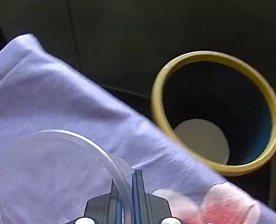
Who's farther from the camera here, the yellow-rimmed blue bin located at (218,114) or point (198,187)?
My answer is the yellow-rimmed blue bin located at (218,114).
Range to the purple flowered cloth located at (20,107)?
28.2 centimeters, roughly.
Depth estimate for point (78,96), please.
29.5 centimeters from the camera.
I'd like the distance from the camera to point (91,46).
About 89.0 centimeters from the camera.
